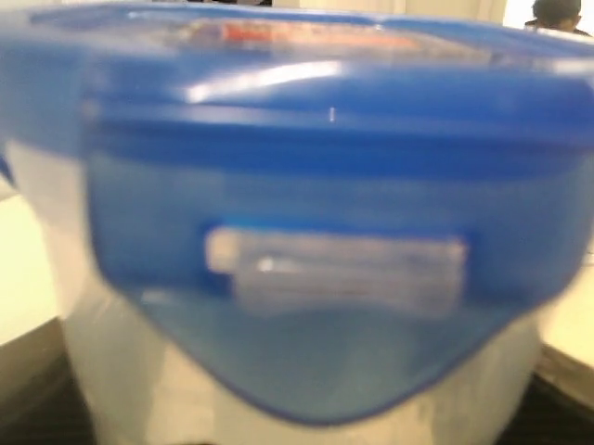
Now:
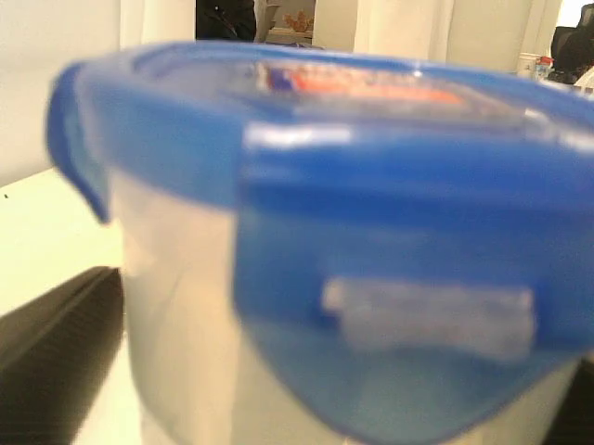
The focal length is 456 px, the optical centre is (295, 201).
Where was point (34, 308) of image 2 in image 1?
on the gripper
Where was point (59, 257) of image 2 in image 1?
out of view
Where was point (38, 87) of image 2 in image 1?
out of view
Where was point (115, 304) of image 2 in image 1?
on the gripper
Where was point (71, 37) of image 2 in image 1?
out of view
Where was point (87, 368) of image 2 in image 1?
on the gripper
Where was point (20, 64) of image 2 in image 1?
out of view
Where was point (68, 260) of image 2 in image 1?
out of view
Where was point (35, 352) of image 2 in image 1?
on the gripper
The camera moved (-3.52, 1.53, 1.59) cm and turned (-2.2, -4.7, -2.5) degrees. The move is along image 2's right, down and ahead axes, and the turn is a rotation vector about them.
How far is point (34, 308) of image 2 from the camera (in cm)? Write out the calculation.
Match in image 1: it moves with the camera, so can't triangulate
Depth ≈ 8.9 cm
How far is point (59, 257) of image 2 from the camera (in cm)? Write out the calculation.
Match in image 1: out of view, so can't triangulate
Depth ≈ 32.9 cm
